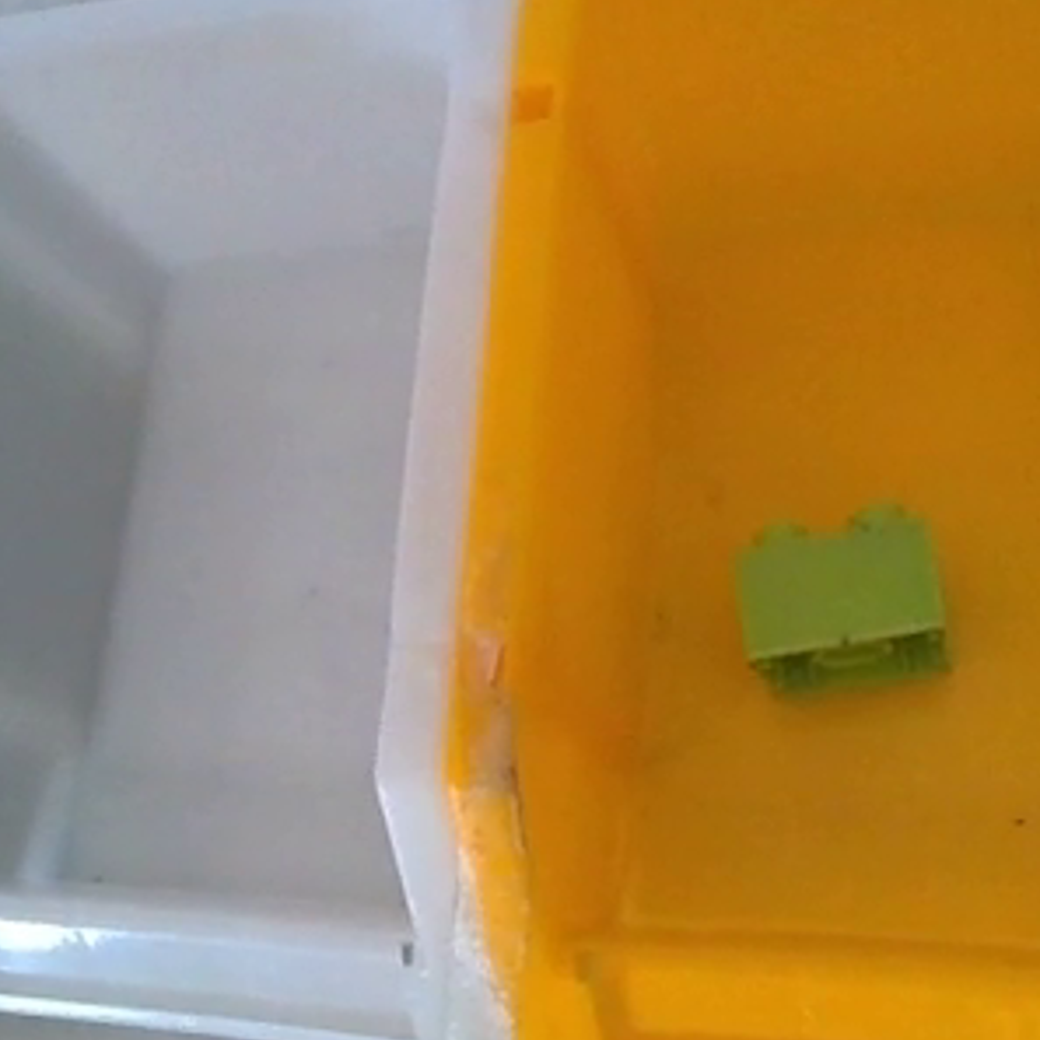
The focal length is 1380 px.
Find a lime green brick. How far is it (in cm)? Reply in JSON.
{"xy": [845, 597], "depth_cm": 22.9}
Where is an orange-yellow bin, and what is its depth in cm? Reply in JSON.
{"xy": [912, 99], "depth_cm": 24.0}
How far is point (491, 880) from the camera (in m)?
0.206
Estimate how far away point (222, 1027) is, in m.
0.245
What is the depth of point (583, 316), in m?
0.232
